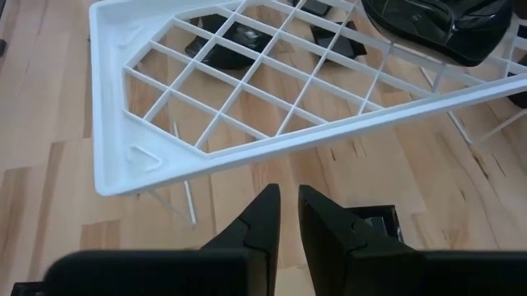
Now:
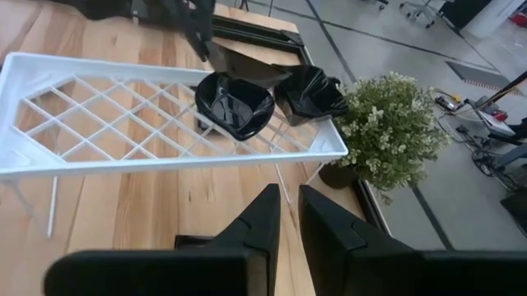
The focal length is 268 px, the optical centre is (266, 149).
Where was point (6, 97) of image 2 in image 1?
[106, 70]
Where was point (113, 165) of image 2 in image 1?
[272, 148]
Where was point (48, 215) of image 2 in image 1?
[186, 198]
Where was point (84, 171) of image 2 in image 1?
[235, 164]
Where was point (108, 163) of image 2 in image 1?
[262, 145]
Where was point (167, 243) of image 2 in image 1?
hidden
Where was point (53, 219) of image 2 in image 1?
[193, 203]
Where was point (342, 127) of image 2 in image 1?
out of view
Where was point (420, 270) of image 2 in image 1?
on the gripper
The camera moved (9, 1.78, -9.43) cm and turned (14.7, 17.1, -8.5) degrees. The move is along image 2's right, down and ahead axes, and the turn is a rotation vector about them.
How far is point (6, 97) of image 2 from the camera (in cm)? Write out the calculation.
Match in image 1: (106, 70)
Lens distortion: small
Without the rotation = (106, 70) rotated by (-14.7, -17.1, 8.5) degrees = (-2, 97)
Parallax in x = -2 - 6 = -8 px, too small to triangulate
Depth ~ 22.7 cm
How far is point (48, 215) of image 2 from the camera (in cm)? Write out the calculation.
Match in image 1: (186, 198)
Lens distortion: small
Without the rotation = (186, 198) rotated by (-14.7, -17.1, 8.5) degrees = (60, 267)
Parallax in y = 267 - 215 = 52 px
Pixels from centre = 267 - 149 = 118 px
Depth = (focal length * move down - pixels from centre * move ahead) / parallax = (268 * 1.78 - 118 * (-9.43)) / 52 = (477.04 - (-1112.74)) / 52 = 1589.78 / 52 = 30.6 cm
